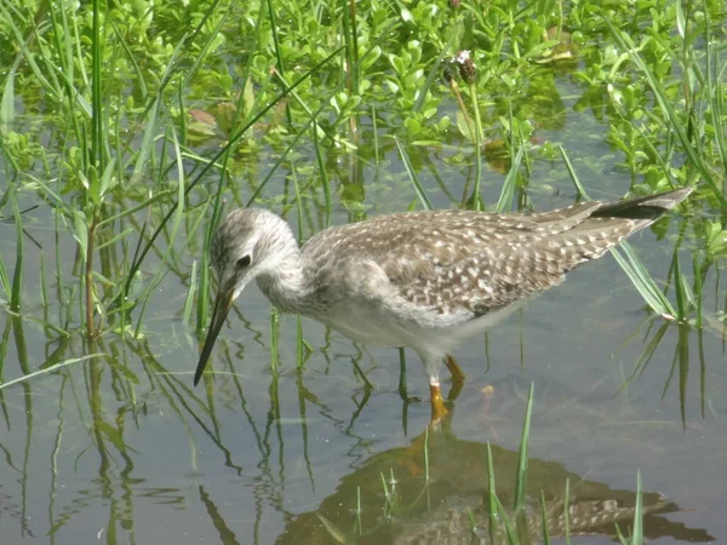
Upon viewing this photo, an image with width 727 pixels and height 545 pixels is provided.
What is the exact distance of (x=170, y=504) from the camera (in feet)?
21.0

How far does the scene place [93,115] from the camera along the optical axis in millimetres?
6777

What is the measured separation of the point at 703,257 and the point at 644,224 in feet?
2.29

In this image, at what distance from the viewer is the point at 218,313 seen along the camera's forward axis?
23.0 feet

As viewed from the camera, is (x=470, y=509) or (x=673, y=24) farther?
(x=673, y=24)

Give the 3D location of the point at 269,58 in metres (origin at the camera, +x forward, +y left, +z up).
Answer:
(9.91, 0.70, 1.58)

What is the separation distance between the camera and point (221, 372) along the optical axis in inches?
293

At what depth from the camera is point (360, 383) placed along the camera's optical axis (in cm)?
741

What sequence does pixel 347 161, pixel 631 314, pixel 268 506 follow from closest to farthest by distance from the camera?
1. pixel 268 506
2. pixel 631 314
3. pixel 347 161

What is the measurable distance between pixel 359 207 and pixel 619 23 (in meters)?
3.06

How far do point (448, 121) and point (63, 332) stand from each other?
330 centimetres

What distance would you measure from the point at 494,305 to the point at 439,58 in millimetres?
1597

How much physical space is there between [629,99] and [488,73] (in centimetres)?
109

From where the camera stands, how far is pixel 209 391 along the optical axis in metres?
7.32

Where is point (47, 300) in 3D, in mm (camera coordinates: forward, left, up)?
(7730, 1825, -165)

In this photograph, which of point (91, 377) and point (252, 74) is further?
point (252, 74)

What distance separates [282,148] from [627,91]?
7.90 ft

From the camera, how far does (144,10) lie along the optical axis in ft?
33.2

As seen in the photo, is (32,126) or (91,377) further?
(32,126)

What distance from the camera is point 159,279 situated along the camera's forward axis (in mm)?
7312

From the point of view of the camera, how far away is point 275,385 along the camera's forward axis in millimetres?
7336

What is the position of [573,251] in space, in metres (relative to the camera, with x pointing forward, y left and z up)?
(7.50, -1.18, 0.12)

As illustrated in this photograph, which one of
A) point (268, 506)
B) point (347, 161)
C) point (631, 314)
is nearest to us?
point (268, 506)
